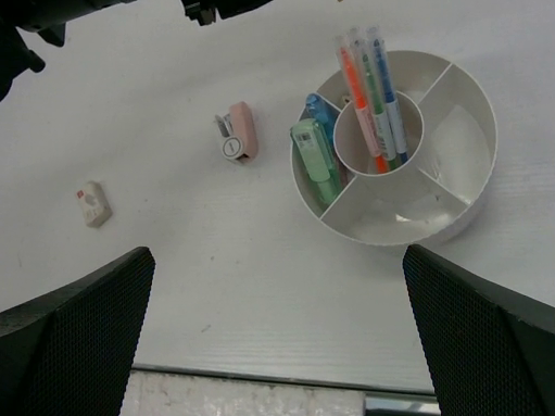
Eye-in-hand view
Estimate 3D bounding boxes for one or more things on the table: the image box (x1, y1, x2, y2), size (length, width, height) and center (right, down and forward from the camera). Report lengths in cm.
pink stapler: [215, 102, 258, 163], [6.1, 3.6, 2.6], [-4.1, -7.8, 46.0] cm

